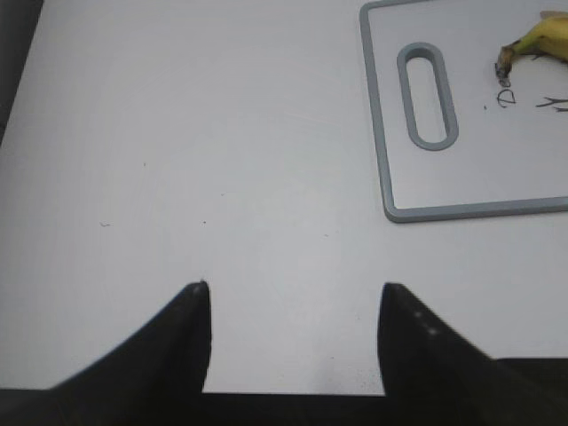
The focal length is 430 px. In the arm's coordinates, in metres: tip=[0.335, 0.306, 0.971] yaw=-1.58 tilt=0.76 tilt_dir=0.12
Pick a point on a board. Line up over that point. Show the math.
Board: at (470, 209)
Where the gripper would land: (323, 358)
Error right in the image: about 0.115 m
Error up in the image: about 0.108 m
Image right, in the arm's axes = (cos(yaw), sin(yaw)) = (cos(-1.58), sin(-1.58)) = (-0.009, -1.000)
Image up, in the arm's axes = (-sin(yaw), cos(yaw)) = (1.000, -0.009)
Move = error right * image right + error up * image up = 0.115 * (-0.009, -1.000) + 0.108 * (1.000, -0.009) = (0.107, -0.116) m
Goal = tip + move = (0.335, 0.306) + (0.107, -0.116) = (0.442, 0.190) m
Length of the move = sqrt(0.107^2 + (-0.116)^2) = 0.158 m
Lined up before the move (within 0.02 m)? 0.158 >= 0.02, so no
